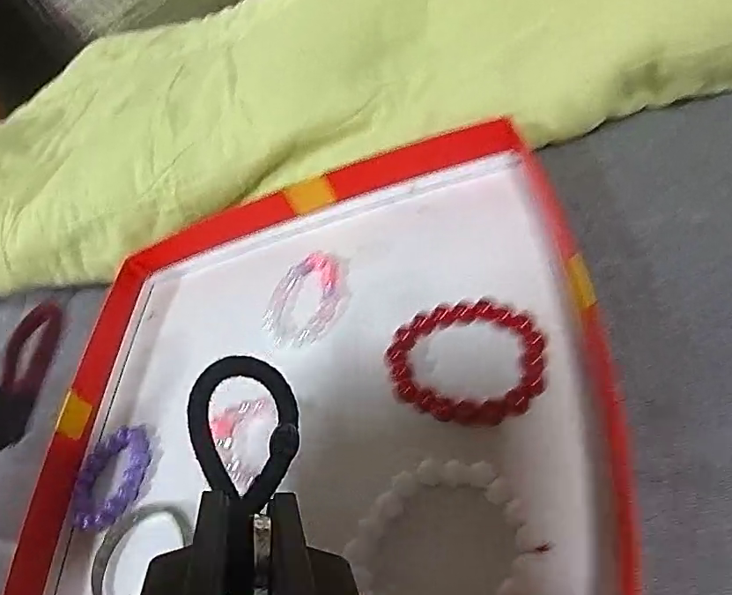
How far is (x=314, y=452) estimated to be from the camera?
21.1 cm

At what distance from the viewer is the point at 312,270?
0.291m

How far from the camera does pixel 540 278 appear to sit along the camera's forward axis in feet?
0.742

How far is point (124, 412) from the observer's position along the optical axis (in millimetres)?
283

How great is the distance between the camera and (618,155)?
0.267 metres

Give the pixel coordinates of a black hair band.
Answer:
(241, 424)

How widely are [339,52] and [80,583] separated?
0.342 meters

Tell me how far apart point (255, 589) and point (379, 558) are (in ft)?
0.227

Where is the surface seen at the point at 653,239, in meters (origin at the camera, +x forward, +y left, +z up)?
(0.222, -0.132, 0.029)

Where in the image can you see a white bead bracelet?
[453,539]

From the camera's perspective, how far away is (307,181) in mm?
307

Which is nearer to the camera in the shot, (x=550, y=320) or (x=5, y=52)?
(x=550, y=320)

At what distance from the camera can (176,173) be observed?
33.2 cm

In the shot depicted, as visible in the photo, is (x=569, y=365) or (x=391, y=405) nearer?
(x=569, y=365)

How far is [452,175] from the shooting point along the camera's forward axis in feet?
0.959

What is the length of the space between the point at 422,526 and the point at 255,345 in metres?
0.136

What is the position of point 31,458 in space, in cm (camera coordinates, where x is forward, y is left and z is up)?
(29.6, 21.9, -10.5)

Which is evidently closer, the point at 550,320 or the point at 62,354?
the point at 550,320

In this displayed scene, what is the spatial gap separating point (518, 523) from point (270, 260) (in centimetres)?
20.9
